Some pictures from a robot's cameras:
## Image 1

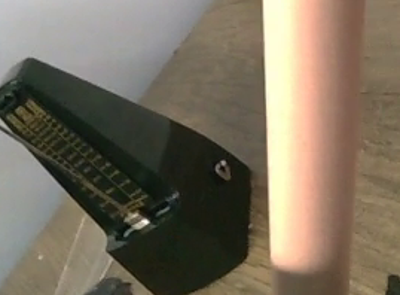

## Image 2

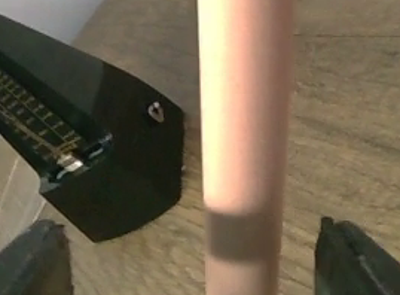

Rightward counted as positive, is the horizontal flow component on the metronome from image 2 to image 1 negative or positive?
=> Positive.
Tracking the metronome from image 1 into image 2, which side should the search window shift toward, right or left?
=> Left.
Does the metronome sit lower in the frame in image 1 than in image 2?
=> Yes.
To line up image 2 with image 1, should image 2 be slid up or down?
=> Down.
